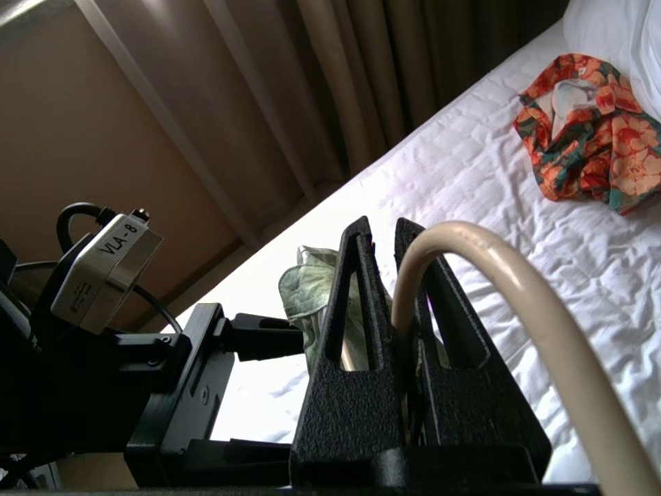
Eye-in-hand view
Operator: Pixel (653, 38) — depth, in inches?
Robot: Pixel (653, 38) sits about 32.9 in away.
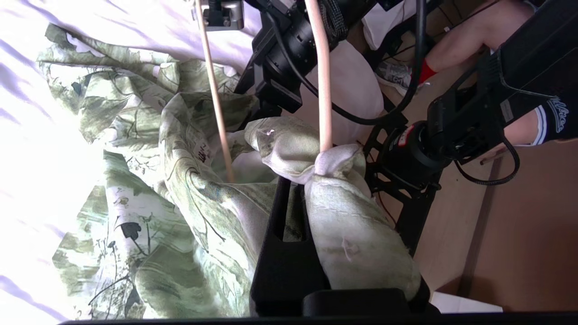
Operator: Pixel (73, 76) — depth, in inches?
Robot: Pixel (73, 76) sits about 13.2 in away.
